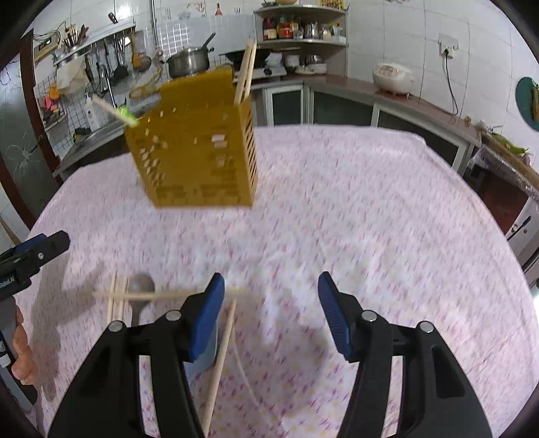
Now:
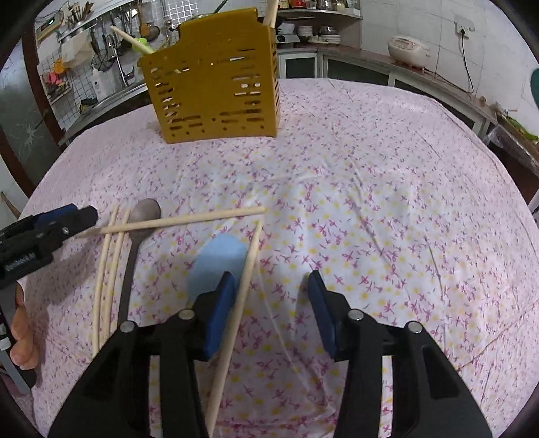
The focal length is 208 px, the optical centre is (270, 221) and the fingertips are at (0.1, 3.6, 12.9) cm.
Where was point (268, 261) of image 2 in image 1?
[240, 333]
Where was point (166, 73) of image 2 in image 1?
[149, 145]
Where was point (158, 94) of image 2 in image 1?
[144, 164]
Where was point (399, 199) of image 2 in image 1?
[358, 273]
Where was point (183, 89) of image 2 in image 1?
[166, 161]
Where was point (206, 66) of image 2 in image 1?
[185, 142]
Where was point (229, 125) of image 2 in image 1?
[209, 198]
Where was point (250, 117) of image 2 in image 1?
[227, 191]
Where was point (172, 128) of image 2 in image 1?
[159, 195]
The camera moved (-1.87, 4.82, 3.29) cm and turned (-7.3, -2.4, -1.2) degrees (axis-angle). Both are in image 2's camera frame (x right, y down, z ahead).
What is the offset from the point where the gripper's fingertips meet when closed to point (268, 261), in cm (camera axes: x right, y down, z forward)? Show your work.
Match in image 1: (240, 333)
Lens distortion: too large to triangulate
Depth by eye ≈ 13.6 cm
Right of the camera = (x - centre x) · depth / focal length = (268 - 270) · 13.6 / 208 = -0.1 cm
Down from the camera = (y - centre y) · depth / focal length = (261 - 221) · 13.6 / 208 = 2.6 cm
From the fingertips = (right, down, depth) - fingertips = (-0.1, 2.6, 13.6) - (0.1, 3.6, 12.9) = (-0.2, -1.0, 0.7) cm
Would closing now pinch that exact spot? maybe
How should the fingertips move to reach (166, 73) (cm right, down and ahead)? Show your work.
Match in image 1: (149, 145)
Lens distortion: too large to triangulate
Depth by eye ≈ 16.8 cm
Right of the camera ≈ -11.6 cm
Down from the camera ≈ -16.7 cm
From the fingertips = (right, down, depth) - fingertips = (-11.6, -16.7, 16.8) - (0.1, 3.6, 12.9) = (-11.7, -20.3, 3.9) cm
Would closing now pinch that exact spot? no
